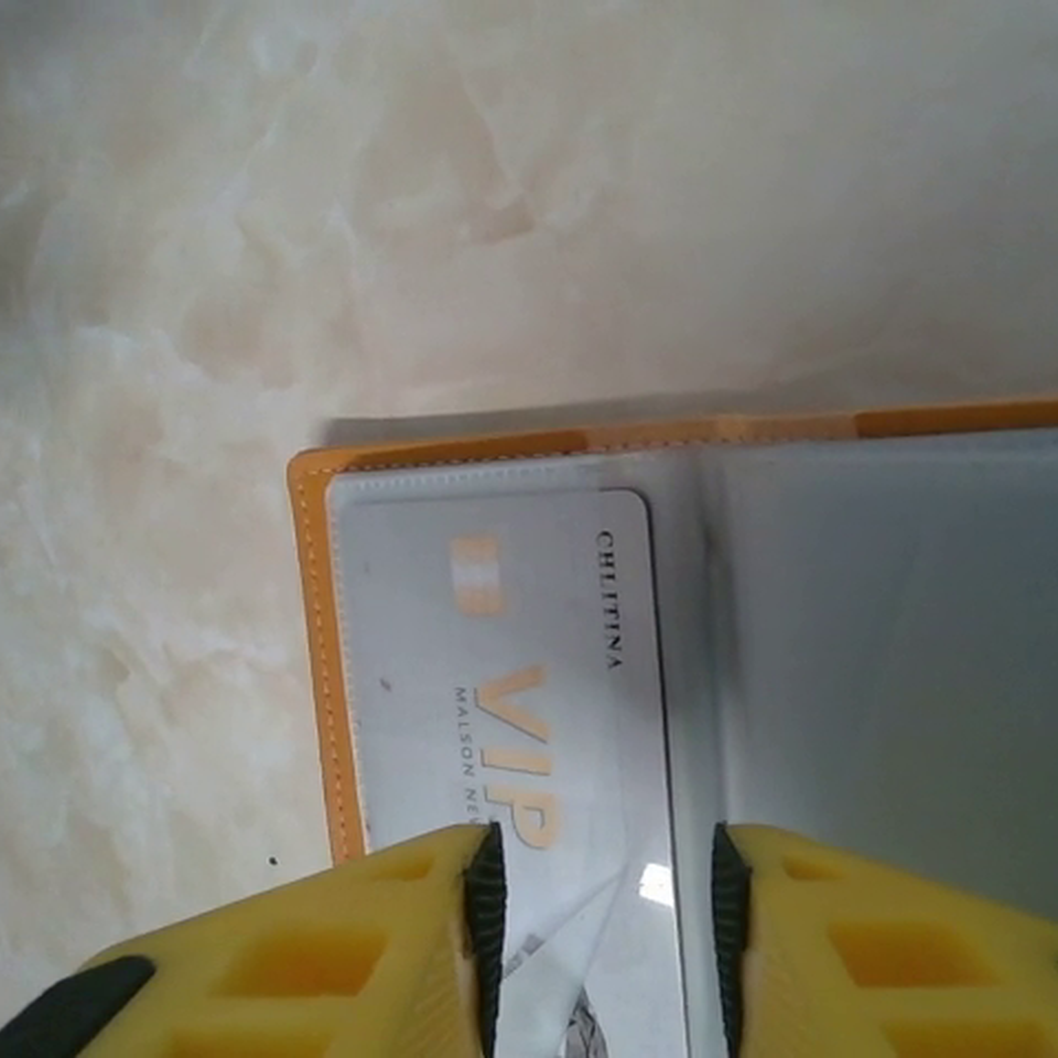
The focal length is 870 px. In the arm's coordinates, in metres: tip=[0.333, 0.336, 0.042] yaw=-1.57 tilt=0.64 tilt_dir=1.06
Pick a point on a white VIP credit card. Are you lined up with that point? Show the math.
White VIP credit card: at (560, 684)
Going straight down, the gripper lands at: (693, 798)
Error right in the image: about -0.020 m
Error up in the image: about 0.011 m
Image right, in the arm's axes = (cos(yaw), sin(yaw)) = (cos(-1.57), sin(-1.57)) = (0.001, -1.000)
Image up, in the arm's axes = (-sin(yaw), cos(yaw)) = (1.000, 0.001)
Move = error right * image right + error up * image up = -0.020 * (0.001, -1.000) + 0.011 * (1.000, 0.001) = (0.011, 0.020) m
New position = tip + move = (0.333, 0.336) + (0.011, 0.020) = (0.344, 0.356) m
Length of the move = sqrt(0.011^2 + 0.020^2) = 0.023 m
Lined up (within 0.02 m)? 0.023 >= 0.02, so no
